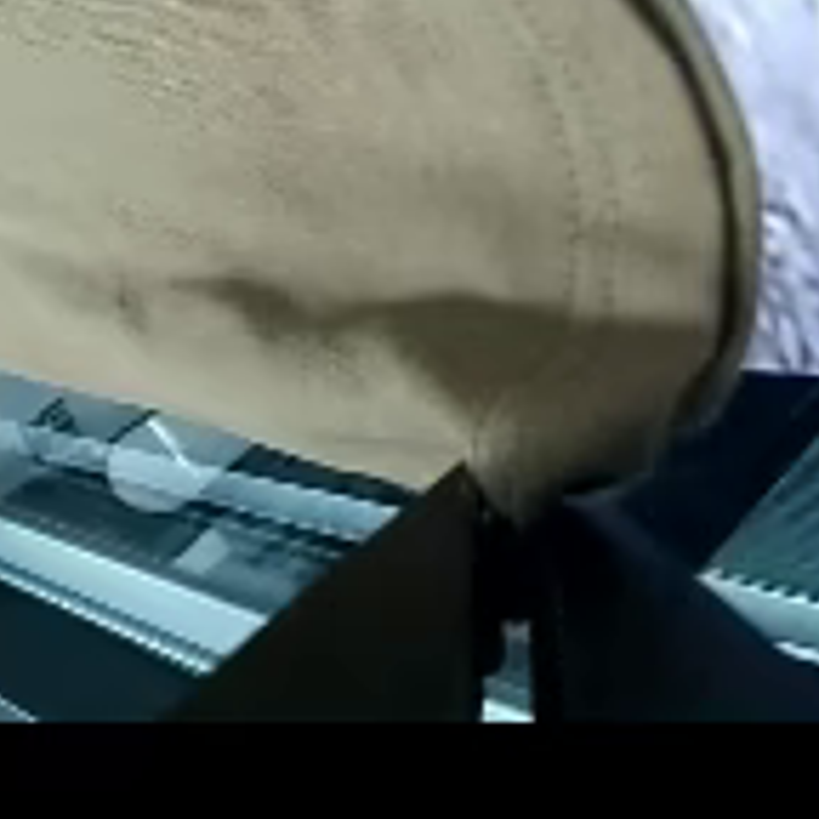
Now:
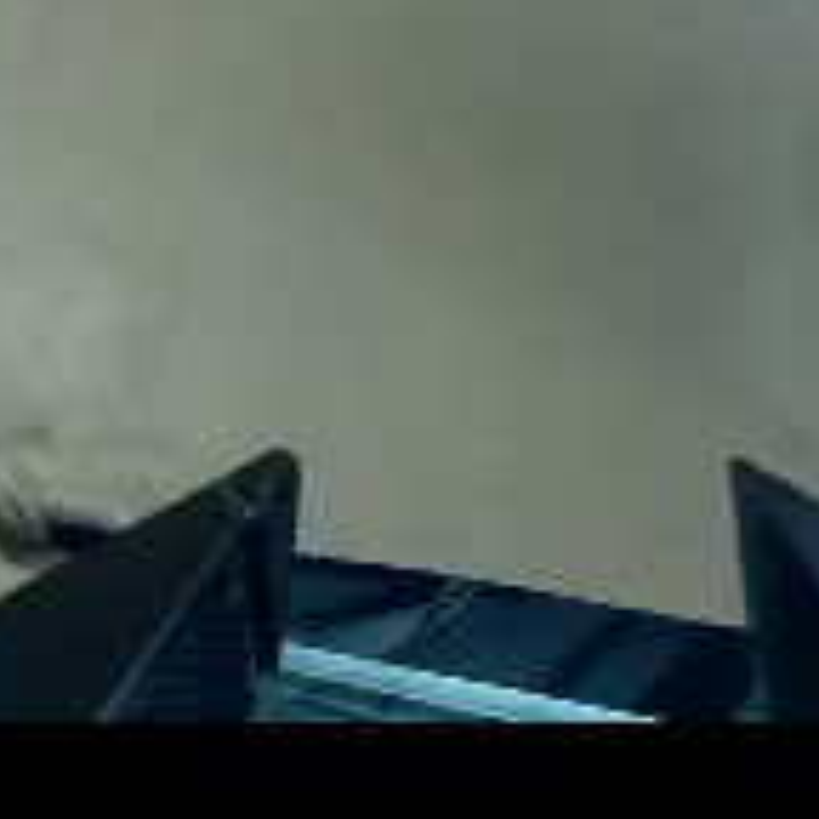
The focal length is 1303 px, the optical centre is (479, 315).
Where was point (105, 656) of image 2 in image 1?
on the gripper
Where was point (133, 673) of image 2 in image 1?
on the gripper
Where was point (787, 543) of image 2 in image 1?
on the gripper
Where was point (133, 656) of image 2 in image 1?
on the gripper
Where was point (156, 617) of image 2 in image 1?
on the gripper
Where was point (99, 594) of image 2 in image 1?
on the gripper
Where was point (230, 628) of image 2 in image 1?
on the gripper
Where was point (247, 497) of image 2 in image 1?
on the gripper
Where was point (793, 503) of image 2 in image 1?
on the gripper
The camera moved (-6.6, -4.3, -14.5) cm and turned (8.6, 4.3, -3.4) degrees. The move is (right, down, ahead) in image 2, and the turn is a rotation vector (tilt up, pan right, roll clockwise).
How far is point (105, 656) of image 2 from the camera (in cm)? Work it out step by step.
In image 1: it moves with the camera, so can't triangulate
Depth ≈ 13.1 cm
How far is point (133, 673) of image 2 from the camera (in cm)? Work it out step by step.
In image 1: it moves with the camera, so can't triangulate
Depth ≈ 13.7 cm
